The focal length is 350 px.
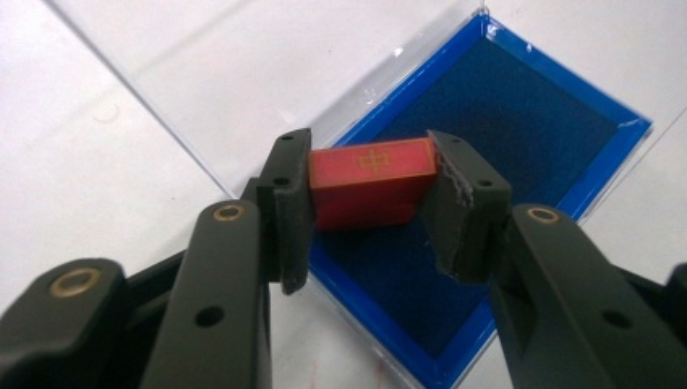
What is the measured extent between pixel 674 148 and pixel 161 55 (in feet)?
0.774

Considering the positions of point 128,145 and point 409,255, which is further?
point 128,145

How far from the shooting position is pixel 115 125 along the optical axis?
15.4cm

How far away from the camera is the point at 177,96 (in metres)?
0.160

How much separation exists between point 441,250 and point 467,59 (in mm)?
93

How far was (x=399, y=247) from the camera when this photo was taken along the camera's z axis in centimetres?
12.1

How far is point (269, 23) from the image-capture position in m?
0.175

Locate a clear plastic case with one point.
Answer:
(243, 89)

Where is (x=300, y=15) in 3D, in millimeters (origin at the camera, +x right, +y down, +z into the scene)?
(-21, -90, 177)

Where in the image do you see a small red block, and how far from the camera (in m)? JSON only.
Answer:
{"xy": [371, 182], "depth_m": 0.097}

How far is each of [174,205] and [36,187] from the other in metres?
0.059

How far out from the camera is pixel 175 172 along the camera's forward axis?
146 millimetres

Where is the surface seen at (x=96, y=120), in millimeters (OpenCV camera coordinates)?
(-110, -33, 155)

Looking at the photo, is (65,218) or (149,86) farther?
(149,86)

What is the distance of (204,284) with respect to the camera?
59 mm

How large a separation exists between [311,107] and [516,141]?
0.282 ft

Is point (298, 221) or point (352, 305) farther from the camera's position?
point (352, 305)

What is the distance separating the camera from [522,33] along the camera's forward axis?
17.2 cm

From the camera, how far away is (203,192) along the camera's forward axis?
14.3 centimetres
